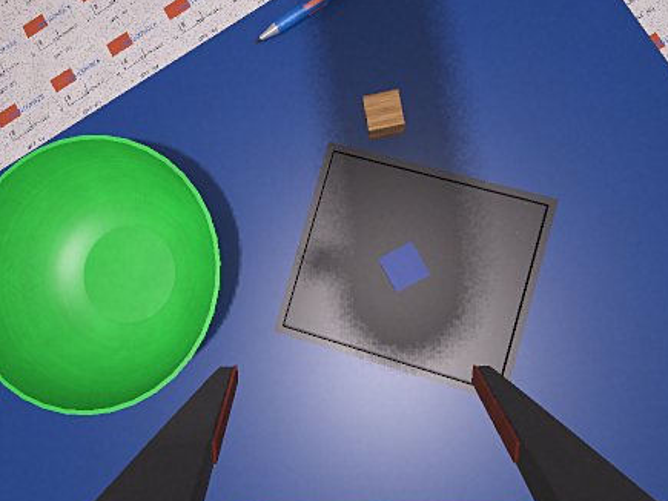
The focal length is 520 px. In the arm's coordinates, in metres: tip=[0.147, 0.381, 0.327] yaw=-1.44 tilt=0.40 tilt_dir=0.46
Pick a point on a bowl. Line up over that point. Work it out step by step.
Bowl: at (89, 274)
Going straight down, the gripper lands at: (376, 314)
Gap right in the image ≈ -0.236 m
Gap up in the image ≈ 0.033 m
Image right, in the arm's axes = (cos(yaw), sin(yaw)) = (cos(-1.44), sin(-1.44)) = (0.130, -0.991)
Image up, in the arm's axes = (-sin(yaw), cos(yaw)) = (0.991, 0.130)
Move = gap right · image right + gap up · image up = -0.236 · (0.130, -0.991) + 0.033 · (0.991, 0.130) = (0.002, 0.238) m
Target = tip + move = (0.147, 0.381) + (0.002, 0.238) = (0.149, 0.619) m
Distance to move = √(0.002² + 0.238²) = 0.238 m
Already lined up (within 0.02 m)? 0.238 ≥ 0.02, so no
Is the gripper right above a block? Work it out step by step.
Block: at (404, 266)
Going straight down, the gripper lands at: (376, 314)
Gap right in the image ≈ 0.021 m
Gap up in the image ≈ 0.036 m
Image right, in the arm's axes = (cos(yaw), sin(yaw)) = (cos(-1.44), sin(-1.44)) = (0.130, -0.991)
Image up, in the arm's axes = (-sin(yaw), cos(yaw)) = (0.991, 0.130)
Move = gap right · image right + gap up · image up = 0.021 · (0.130, -0.991) + 0.036 · (0.991, 0.130) = (0.038, -0.016) m
Target = tip + move = (0.147, 0.381) + (0.038, -0.016) = (0.185, 0.365) m
Distance to move = √(0.038² + (-0.016)²) = 0.041 m
Lined up (within 0.02 m)? 0.041 ≥ 0.02, so no
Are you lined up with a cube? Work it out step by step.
Cube: at (384, 114)
Going straight down, the gripper lands at: (376, 314)
Gap right in the image ≈ 0.009 m
Gap up in the image ≈ 0.149 m
Image right, in the arm's axes = (cos(yaw), sin(yaw)) = (cos(-1.44), sin(-1.44)) = (0.130, -0.991)
Image up, in the arm's axes = (-sin(yaw), cos(yaw)) = (0.991, 0.130)
Move = gap right · image right + gap up · image up = 0.009 · (0.130, -0.991) + 0.149 · (0.991, 0.130) = (0.149, 0.010) m
Target = tip + move = (0.147, 0.381) + (0.149, 0.010) = (0.296, 0.391) m
Distance to move = √(0.149² + 0.010²) = 0.149 m
Lined up (within 0.02 m)? 0.149 ≥ 0.02, so no
